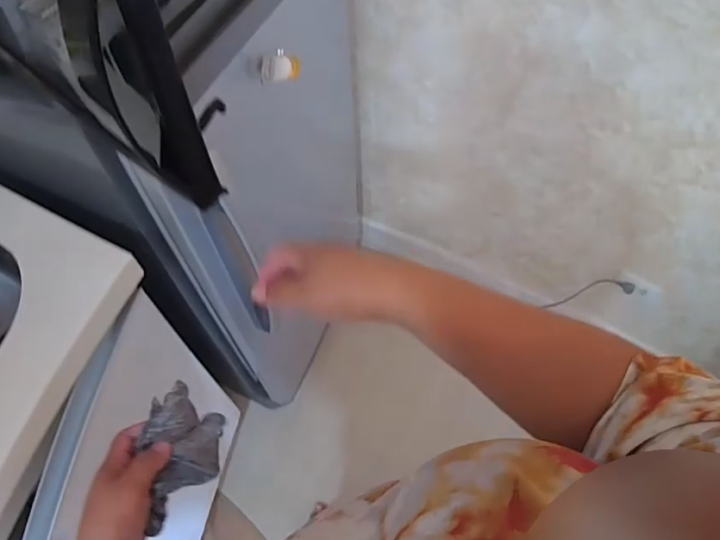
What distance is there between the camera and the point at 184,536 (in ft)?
3.27

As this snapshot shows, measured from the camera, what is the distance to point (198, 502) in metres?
1.06

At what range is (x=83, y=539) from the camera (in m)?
0.34

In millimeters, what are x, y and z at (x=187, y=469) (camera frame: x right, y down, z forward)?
(-151, 174, 426)

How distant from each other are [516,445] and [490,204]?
3.402ft

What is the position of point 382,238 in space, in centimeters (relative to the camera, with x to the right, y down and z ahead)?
(6.7, -9.5, 158.1)

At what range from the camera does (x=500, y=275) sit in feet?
4.69

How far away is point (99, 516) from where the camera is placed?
34.9cm

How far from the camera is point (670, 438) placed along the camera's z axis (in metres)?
0.24

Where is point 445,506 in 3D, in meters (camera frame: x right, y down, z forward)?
(0.044, 0.119, 0.248)

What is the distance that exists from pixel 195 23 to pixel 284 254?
29.4 centimetres

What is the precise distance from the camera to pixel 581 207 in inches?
43.52

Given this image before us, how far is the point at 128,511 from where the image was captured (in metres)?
0.35

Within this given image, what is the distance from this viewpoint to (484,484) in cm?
24.5
